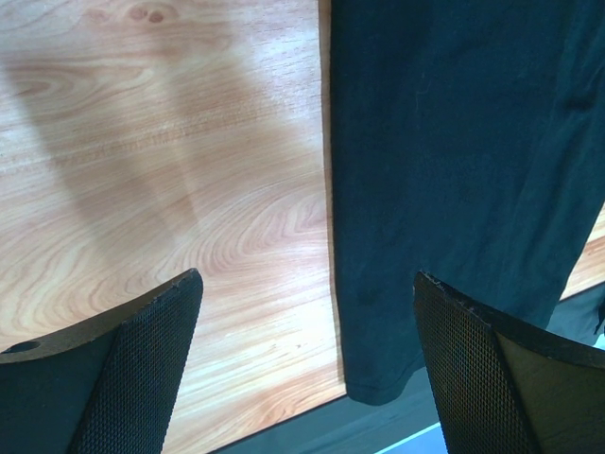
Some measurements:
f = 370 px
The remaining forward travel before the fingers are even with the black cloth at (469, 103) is 7 centimetres.
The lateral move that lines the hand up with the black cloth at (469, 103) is 8 centimetres right.
